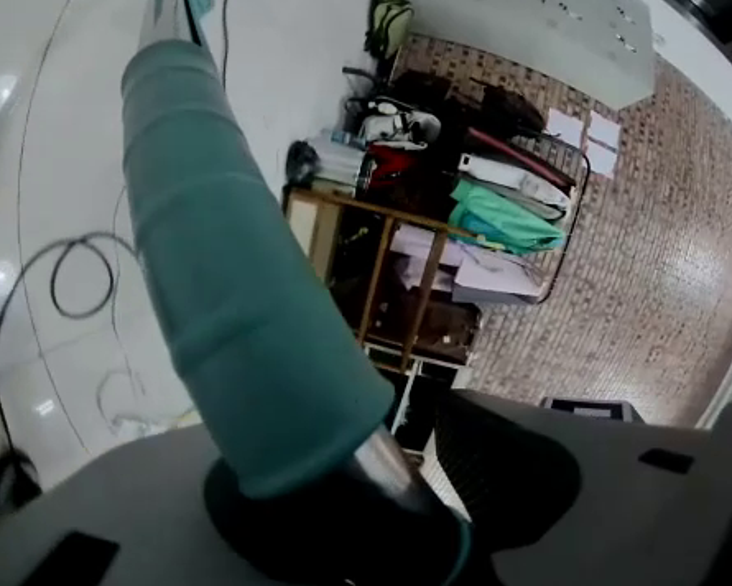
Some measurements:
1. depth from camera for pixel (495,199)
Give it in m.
Around 1.098m.
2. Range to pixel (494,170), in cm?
Approximately 105.1cm.
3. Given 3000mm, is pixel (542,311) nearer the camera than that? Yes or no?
yes
